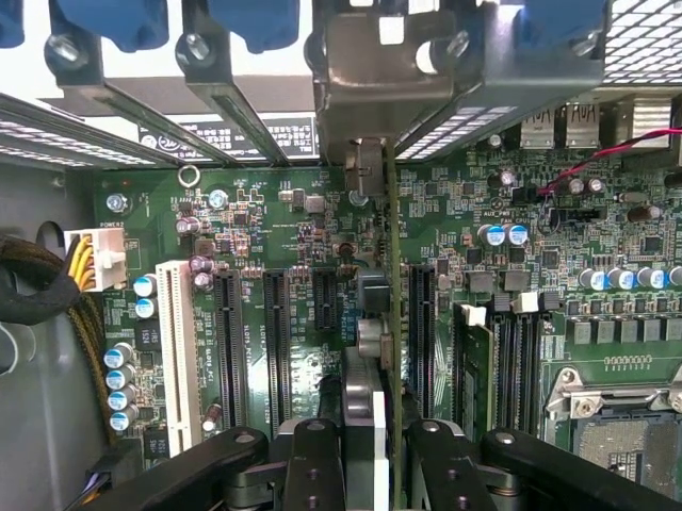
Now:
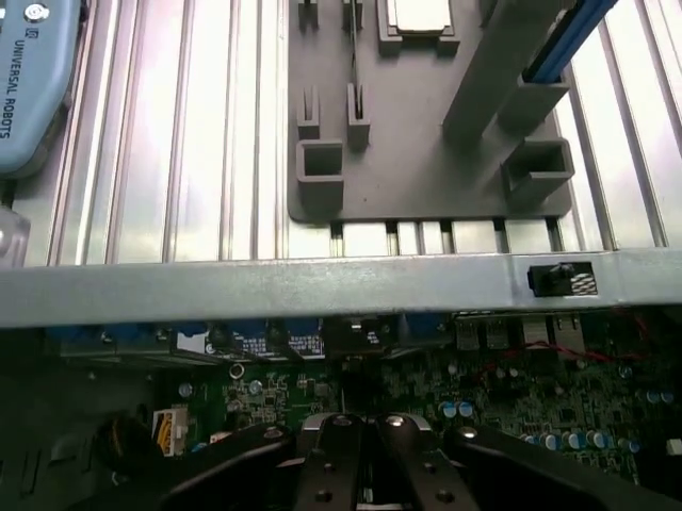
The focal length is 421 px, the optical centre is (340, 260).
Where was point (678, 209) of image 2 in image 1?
out of view
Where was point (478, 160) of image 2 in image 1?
out of view
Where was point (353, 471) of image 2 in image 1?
on the gripper
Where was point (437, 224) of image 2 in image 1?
out of view
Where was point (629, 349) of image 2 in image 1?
out of view
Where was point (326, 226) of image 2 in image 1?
out of view
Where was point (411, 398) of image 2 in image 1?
[441, 218]
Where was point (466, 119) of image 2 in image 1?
out of view
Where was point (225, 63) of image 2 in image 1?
out of view
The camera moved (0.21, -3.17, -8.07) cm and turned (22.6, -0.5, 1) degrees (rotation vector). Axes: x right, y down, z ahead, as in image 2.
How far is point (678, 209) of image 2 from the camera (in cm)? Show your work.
In image 1: out of view, so can't triangulate
Depth by eye ≈ 31.4 cm
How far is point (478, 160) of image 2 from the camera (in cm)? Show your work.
In image 1: out of view, so can't triangulate
Depth by eye ≈ 31.6 cm
